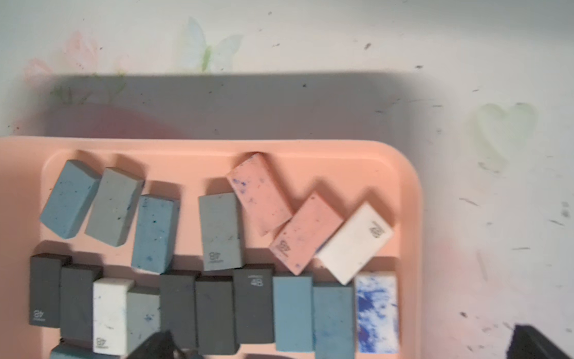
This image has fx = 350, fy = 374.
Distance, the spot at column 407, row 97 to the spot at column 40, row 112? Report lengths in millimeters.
Roughly 264 mm
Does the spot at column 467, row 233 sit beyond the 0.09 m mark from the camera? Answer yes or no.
Yes
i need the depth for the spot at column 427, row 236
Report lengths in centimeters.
Roughly 21.2 cm
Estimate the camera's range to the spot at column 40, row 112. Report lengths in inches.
Roughly 10.9 in
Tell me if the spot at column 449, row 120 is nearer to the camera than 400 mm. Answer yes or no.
Yes
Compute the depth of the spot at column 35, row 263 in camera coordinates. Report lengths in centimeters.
Roughly 27.1 cm
